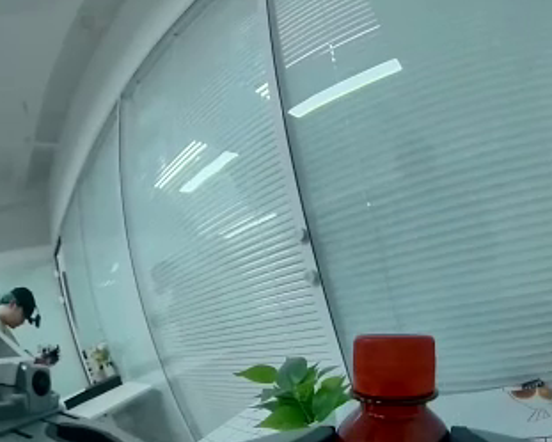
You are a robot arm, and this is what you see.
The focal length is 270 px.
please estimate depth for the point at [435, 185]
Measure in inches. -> Around 19.1 in.
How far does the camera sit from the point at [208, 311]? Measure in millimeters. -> Around 977 mm.
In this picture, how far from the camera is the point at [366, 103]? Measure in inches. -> Around 23.9 in.
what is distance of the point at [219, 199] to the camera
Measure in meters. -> Around 0.928 m.
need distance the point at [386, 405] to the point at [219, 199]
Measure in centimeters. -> Around 89.5 cm.
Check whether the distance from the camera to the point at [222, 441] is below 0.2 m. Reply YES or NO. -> NO.
